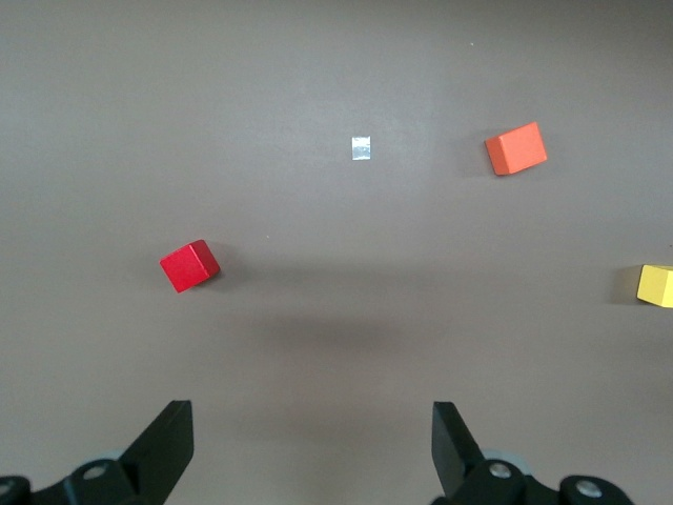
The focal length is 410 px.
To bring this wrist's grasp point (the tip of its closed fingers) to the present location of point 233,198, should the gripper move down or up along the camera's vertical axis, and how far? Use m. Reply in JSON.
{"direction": "up", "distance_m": 0.141}

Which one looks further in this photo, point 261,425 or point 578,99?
point 261,425

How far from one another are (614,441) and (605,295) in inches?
9.24

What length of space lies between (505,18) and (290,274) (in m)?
0.432

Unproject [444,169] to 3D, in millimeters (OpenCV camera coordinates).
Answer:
(140, -117, 545)

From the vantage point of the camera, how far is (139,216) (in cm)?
54.9

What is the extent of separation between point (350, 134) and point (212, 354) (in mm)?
363

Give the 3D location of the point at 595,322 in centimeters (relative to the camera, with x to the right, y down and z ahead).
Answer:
(37.1, 9.5, 58.6)

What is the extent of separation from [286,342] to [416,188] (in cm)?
28.1

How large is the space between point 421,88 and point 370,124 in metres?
0.079

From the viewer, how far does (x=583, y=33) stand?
518 mm

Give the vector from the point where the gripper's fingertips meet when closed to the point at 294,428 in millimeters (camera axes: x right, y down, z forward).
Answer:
(-57, 194, 442)

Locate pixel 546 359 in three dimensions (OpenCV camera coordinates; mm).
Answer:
(303, 150, 594)

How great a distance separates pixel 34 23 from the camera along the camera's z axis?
19.84 inches

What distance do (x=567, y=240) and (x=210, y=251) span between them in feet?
1.622

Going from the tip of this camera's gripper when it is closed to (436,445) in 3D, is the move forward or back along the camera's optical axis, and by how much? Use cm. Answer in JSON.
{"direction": "back", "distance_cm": 2.0}

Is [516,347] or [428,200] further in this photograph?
[516,347]

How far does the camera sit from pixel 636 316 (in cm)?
58.5

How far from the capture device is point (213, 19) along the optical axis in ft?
1.663

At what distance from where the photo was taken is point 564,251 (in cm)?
56.7

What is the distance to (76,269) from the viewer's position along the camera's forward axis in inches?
22.03

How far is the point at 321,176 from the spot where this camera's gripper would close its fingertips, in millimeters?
416

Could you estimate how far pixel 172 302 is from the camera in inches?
22.47

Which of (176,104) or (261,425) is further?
(261,425)

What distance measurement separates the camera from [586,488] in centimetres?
9.5
